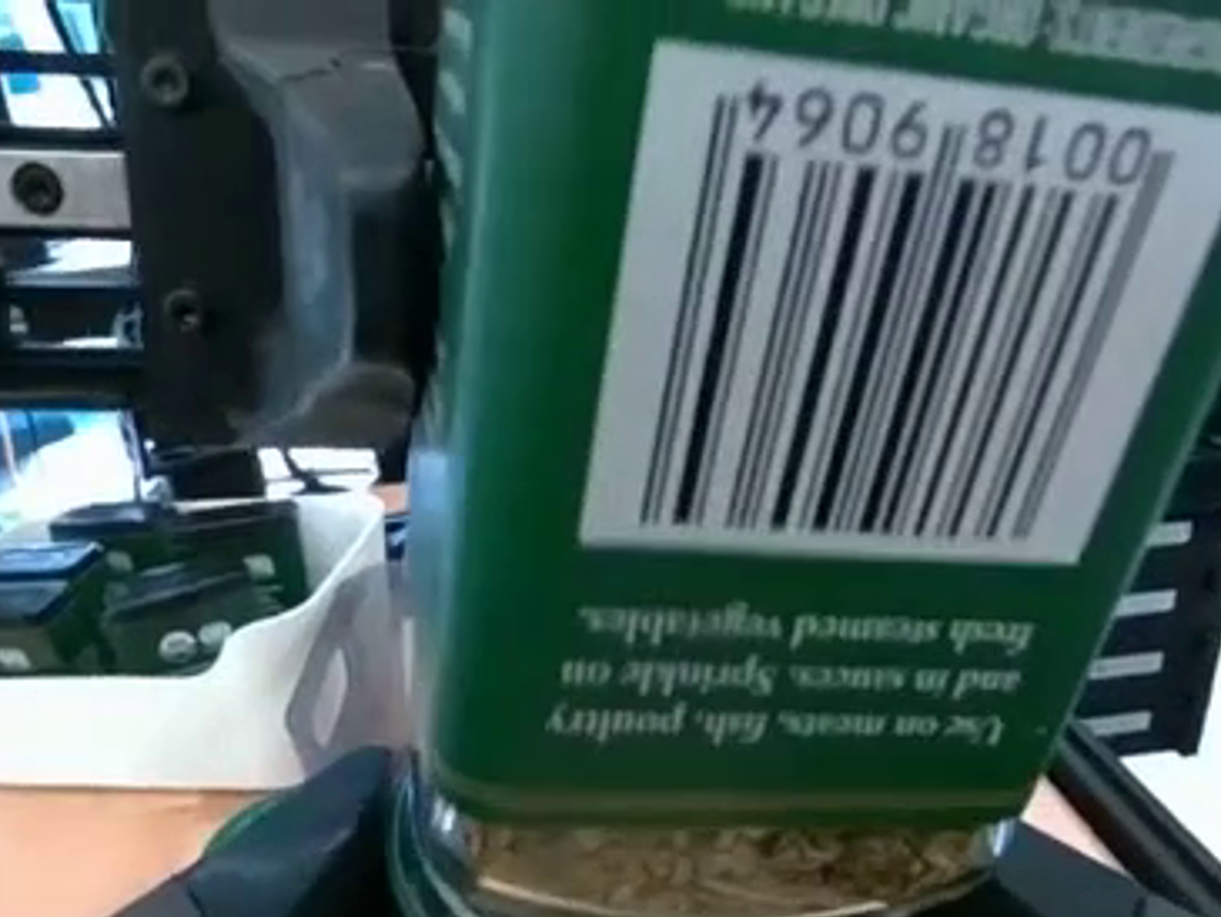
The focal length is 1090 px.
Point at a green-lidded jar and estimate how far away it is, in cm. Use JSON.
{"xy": [8, 630], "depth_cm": 44.0}
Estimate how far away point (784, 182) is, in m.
0.053
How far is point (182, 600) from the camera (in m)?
0.459
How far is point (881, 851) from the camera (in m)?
0.074
